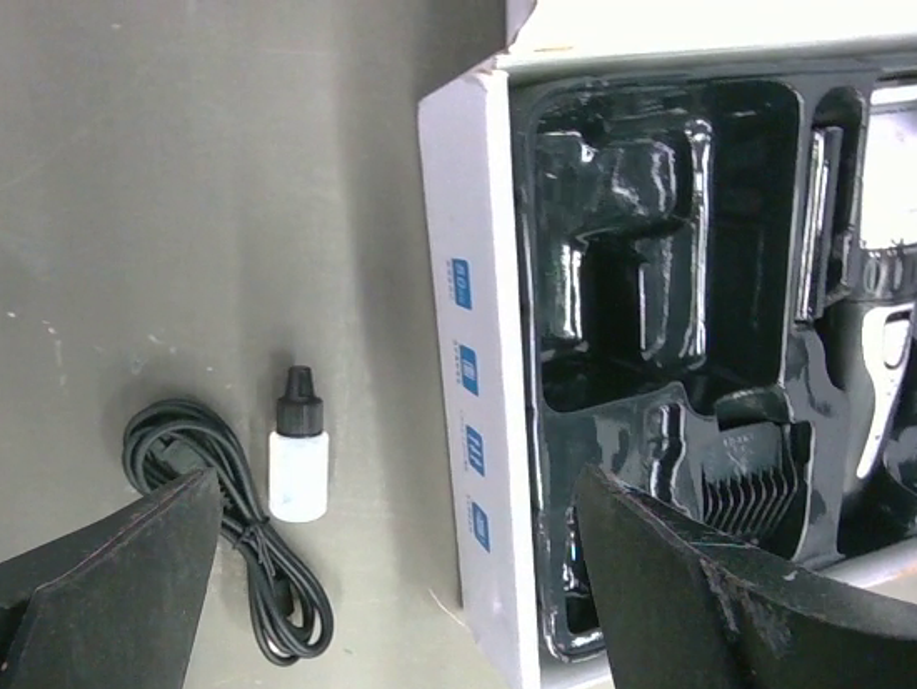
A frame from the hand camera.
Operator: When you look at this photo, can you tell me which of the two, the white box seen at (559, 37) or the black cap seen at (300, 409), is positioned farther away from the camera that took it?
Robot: The black cap
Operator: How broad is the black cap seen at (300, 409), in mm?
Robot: 15 mm
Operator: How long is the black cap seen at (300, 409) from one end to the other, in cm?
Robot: 2.5 cm
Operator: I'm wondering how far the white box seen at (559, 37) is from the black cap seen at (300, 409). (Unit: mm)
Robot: 134 mm
